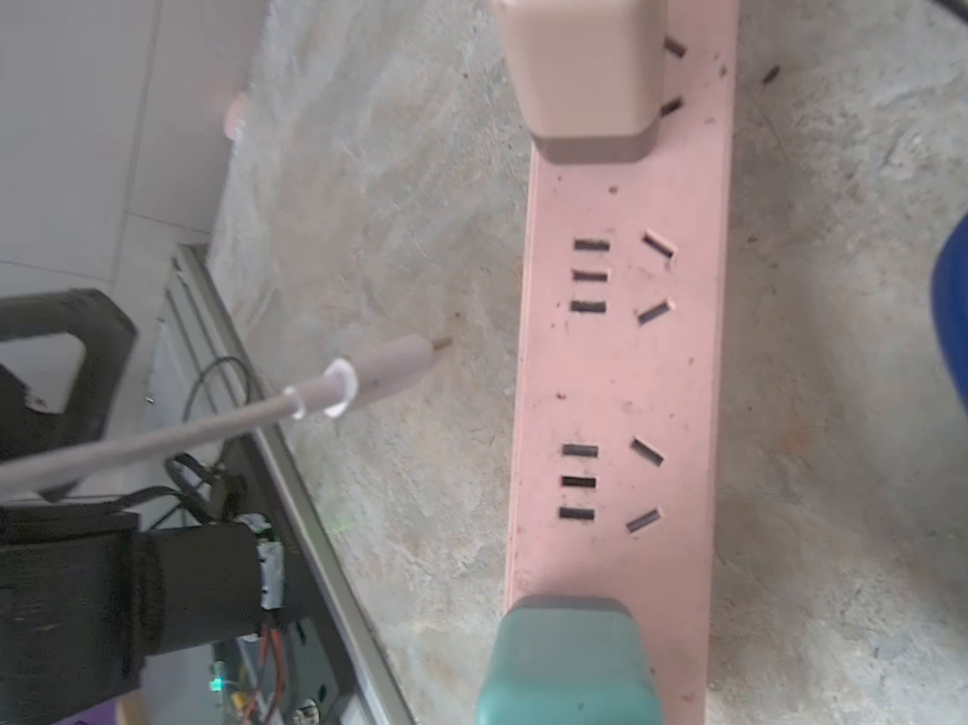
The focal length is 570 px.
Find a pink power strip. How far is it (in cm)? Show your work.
Position in the image: (628, 226)
Edge pixels: (521, 313), (721, 323)
Span in the image = √((721 - 521)² + (323 - 313)²) = 200 px
Actual span ≈ 4.0 cm
Distance = focal length · actual span / span in the image = 570 · 4.0 / 200 = 11.4 cm
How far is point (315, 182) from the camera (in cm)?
33.0
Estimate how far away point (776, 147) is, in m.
0.152
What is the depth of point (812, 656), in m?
0.145
